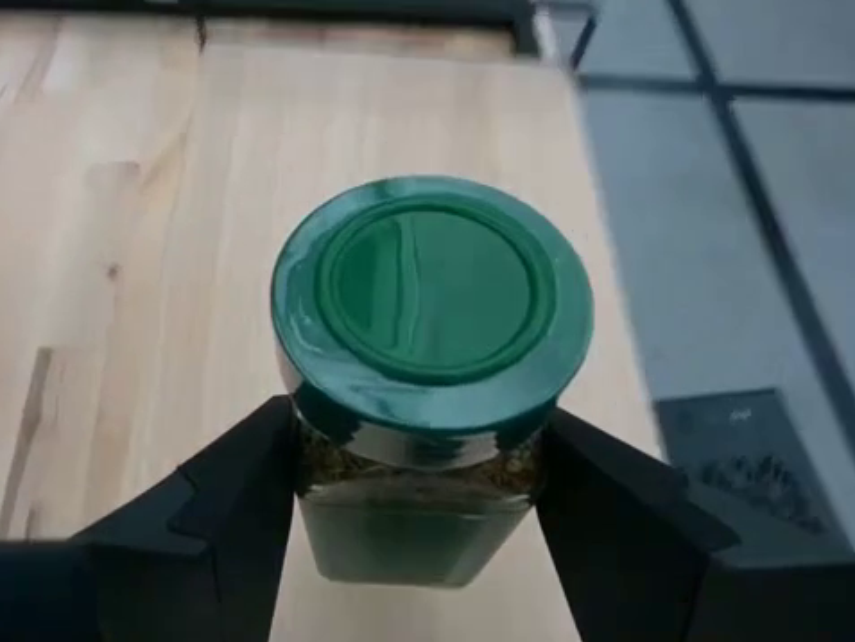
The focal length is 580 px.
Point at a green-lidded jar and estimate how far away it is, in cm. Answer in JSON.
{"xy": [432, 302], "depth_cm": 7.9}
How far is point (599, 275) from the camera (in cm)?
25.6
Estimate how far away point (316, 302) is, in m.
0.079
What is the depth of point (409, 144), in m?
0.282
